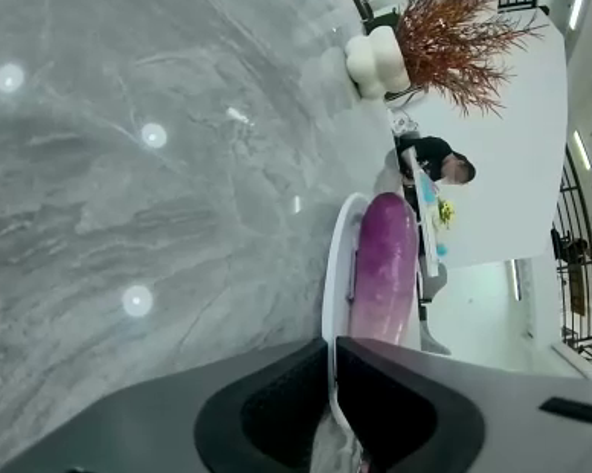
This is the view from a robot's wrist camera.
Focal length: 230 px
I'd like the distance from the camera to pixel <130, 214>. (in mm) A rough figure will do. 63 mm
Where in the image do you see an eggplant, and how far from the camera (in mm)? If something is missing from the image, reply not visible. <385, 273>, 145 mm
